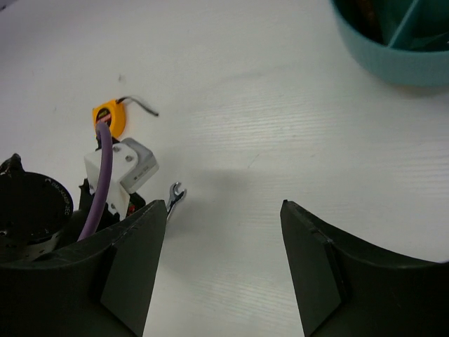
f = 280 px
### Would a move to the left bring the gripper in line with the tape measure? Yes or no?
Yes.

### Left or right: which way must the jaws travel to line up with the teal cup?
Right.

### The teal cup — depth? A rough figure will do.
About 173 mm.

